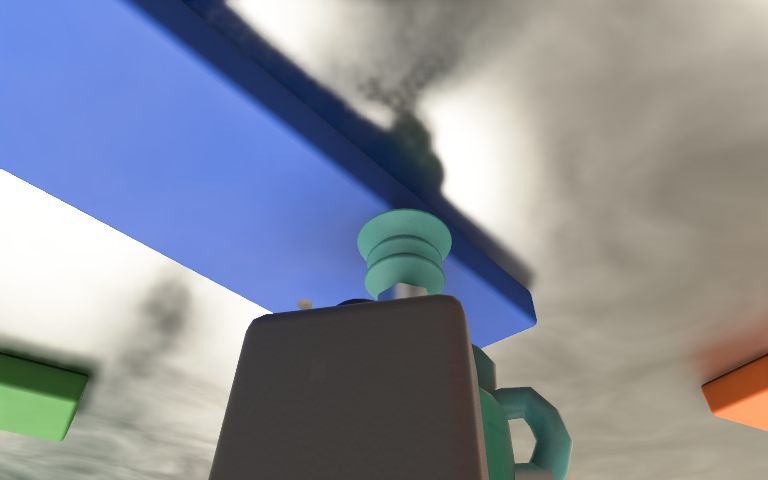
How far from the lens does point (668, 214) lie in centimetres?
14.0

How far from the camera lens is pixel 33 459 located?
11.96 inches

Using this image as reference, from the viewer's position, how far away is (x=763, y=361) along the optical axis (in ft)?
0.628

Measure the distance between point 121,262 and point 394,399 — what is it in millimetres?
137

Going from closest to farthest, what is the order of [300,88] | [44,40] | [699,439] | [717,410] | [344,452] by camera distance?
[344,452]
[44,40]
[300,88]
[717,410]
[699,439]

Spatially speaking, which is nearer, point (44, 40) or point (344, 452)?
point (344, 452)

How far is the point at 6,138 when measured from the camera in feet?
0.358

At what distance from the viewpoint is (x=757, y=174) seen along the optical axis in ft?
0.422

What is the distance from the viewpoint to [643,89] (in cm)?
11.2

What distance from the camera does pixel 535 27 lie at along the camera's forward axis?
0.102 m

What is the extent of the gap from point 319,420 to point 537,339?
148 mm

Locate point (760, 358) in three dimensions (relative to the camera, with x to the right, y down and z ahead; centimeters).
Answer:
(14.7, 4.6, 19.3)

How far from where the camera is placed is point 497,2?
0.324ft

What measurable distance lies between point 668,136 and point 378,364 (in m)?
0.101

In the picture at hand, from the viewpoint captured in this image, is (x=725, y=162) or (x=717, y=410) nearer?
(x=725, y=162)

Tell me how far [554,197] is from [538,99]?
0.032 metres

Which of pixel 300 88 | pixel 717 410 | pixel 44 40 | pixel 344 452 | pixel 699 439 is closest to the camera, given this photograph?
pixel 344 452

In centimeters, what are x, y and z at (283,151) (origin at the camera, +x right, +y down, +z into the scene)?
(-2.2, -2.0, 11.0)

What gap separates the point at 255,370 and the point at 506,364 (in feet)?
0.520

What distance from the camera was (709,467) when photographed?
284 millimetres

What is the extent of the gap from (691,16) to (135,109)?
0.116 meters

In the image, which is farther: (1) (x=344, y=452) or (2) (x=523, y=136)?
(2) (x=523, y=136)

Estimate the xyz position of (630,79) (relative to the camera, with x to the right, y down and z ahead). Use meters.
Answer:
(0.055, -0.036, 0.110)
